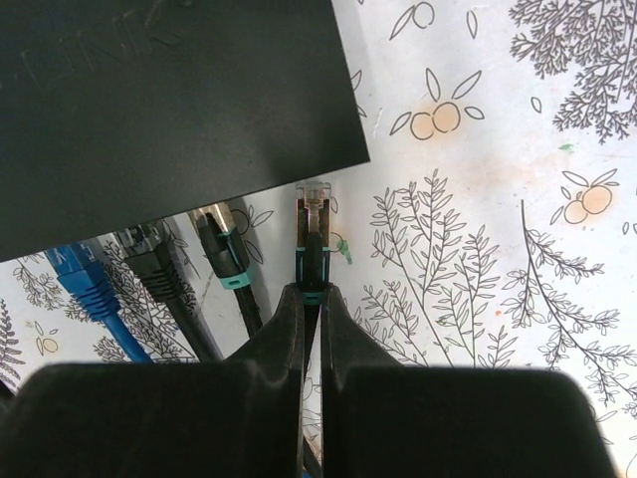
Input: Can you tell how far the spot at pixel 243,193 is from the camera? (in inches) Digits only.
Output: 4.6
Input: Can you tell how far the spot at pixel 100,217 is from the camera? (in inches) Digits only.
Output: 4.8
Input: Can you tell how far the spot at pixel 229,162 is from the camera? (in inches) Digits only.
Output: 4.5
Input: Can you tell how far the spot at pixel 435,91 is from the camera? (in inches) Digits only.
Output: 4.9
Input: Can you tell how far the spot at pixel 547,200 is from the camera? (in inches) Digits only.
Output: 5.4
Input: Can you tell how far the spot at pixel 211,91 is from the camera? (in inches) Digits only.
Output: 4.2
